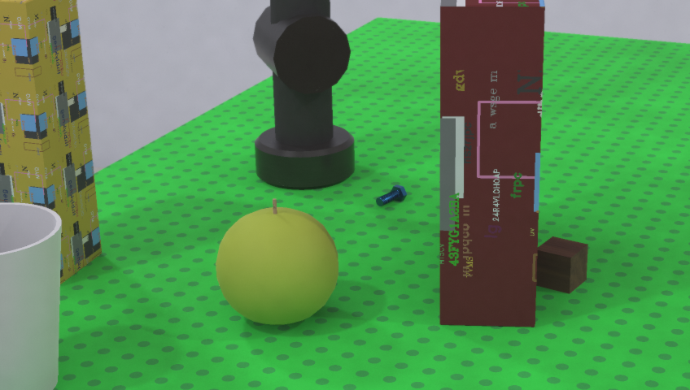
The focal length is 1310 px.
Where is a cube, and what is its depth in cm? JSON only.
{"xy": [561, 264], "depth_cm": 91.4}
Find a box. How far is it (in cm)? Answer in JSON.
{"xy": [490, 160], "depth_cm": 83.1}
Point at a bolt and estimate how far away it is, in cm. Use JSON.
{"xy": [392, 196], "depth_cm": 108.0}
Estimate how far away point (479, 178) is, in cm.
83.6
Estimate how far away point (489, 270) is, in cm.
85.9
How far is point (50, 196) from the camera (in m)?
0.93
